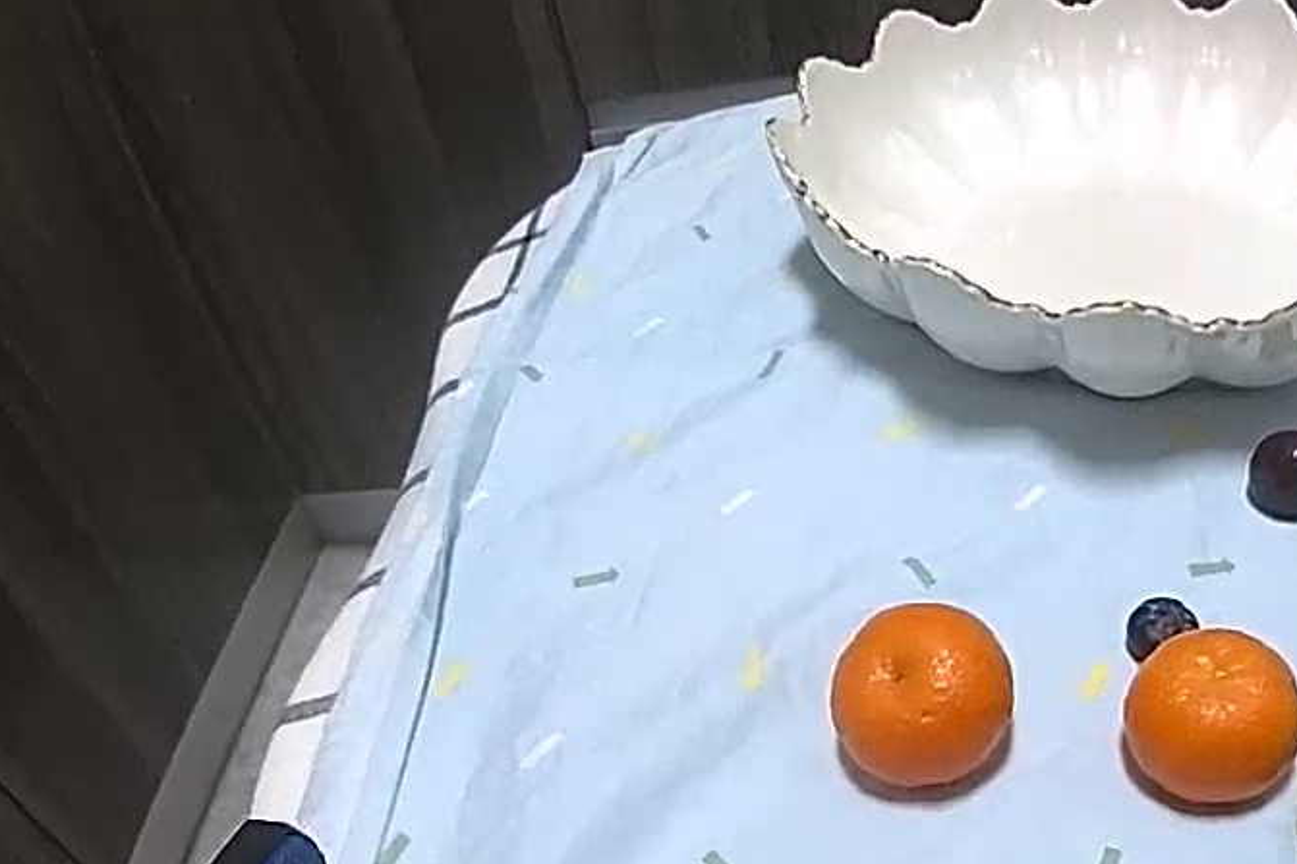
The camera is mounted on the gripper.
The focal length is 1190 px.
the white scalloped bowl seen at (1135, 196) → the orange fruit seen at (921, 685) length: 30 centimetres
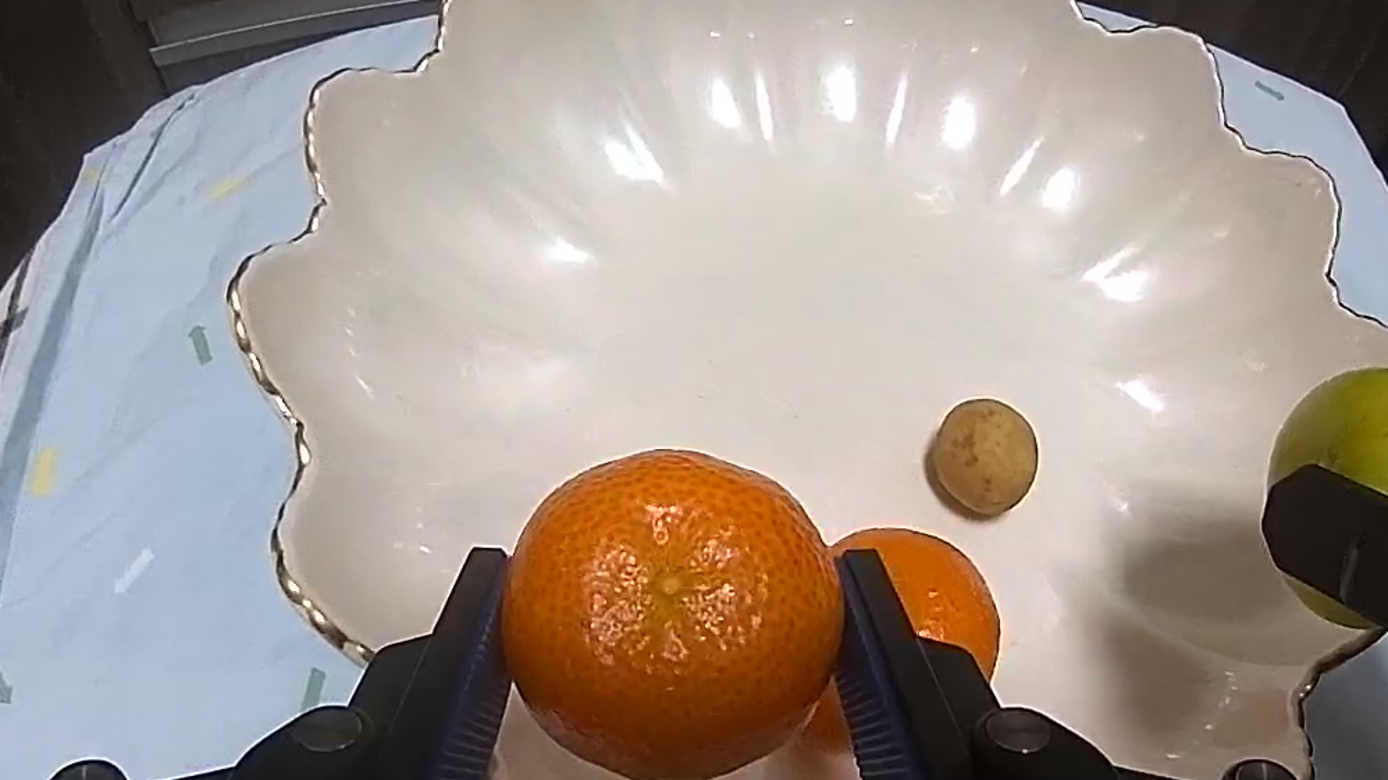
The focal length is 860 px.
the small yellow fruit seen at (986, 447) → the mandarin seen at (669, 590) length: 12 centimetres
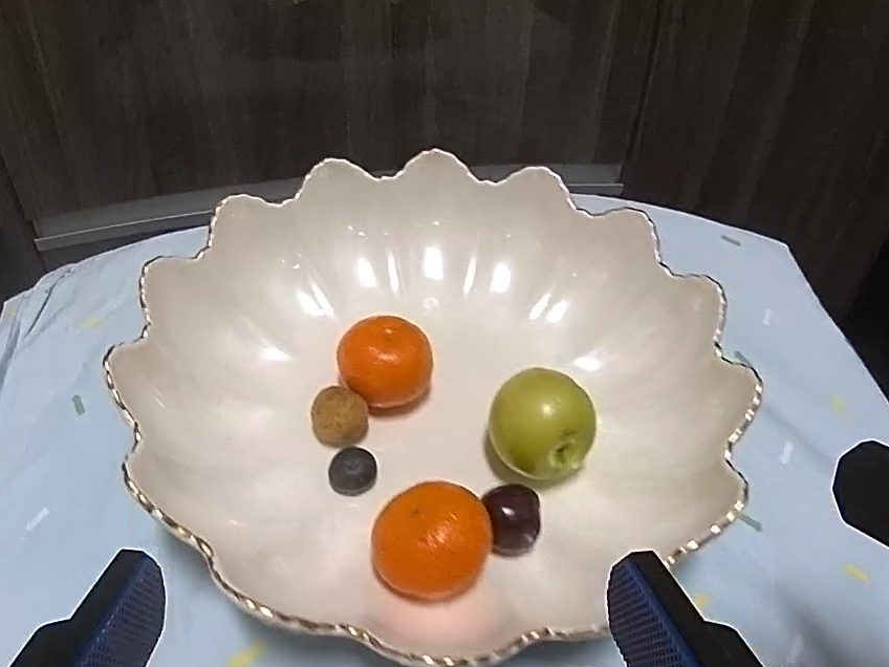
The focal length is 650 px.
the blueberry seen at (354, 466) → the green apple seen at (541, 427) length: 8 centimetres
